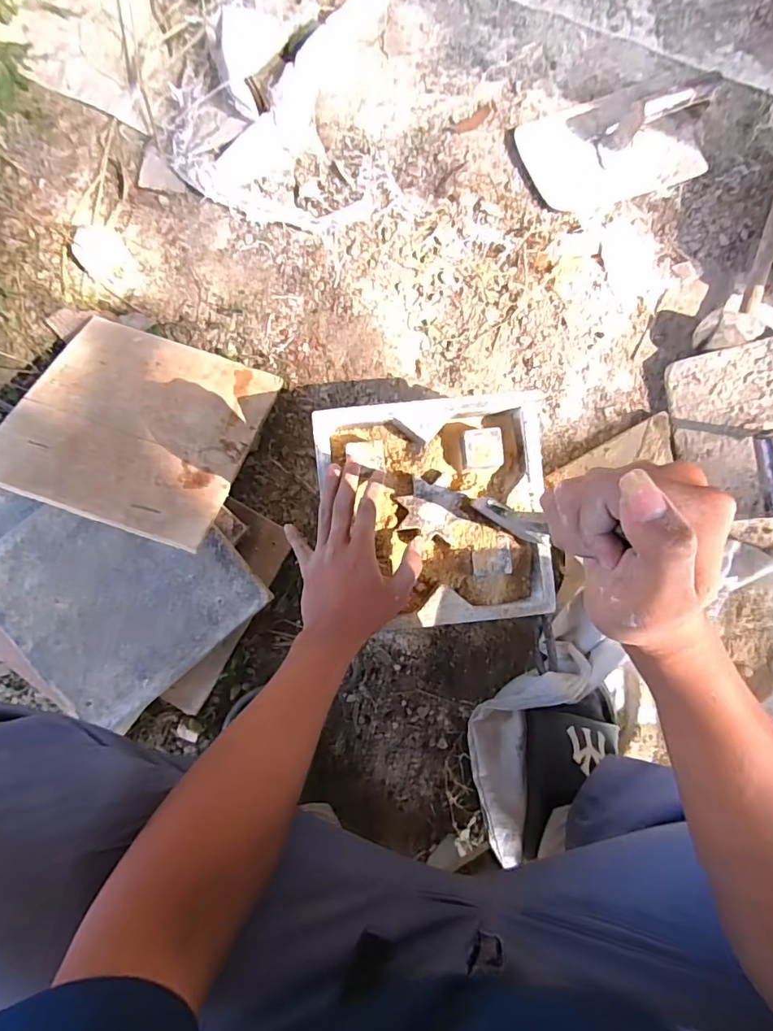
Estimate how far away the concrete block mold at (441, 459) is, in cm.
53.1
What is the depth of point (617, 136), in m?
0.600
